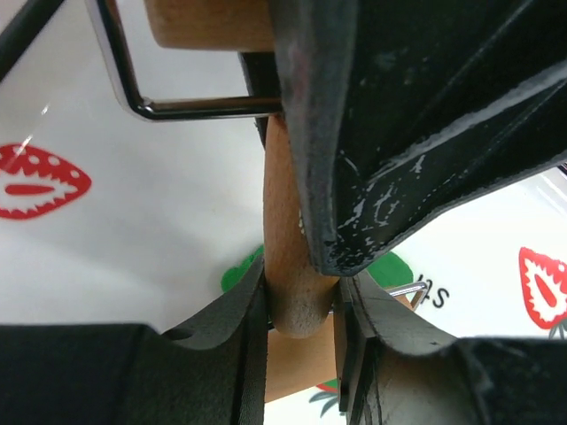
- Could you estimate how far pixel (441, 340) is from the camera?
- The depth is 0.071m.
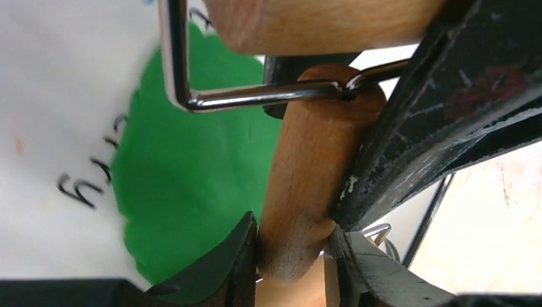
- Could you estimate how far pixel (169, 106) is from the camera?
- The depth is 0.163m.
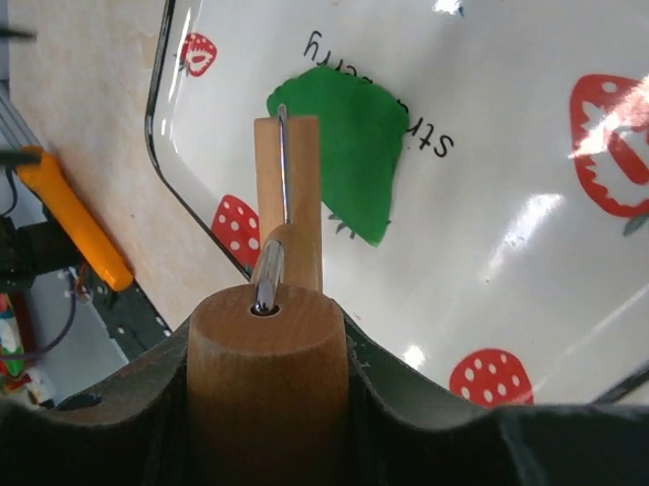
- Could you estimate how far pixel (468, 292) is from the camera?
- The depth is 0.251m.
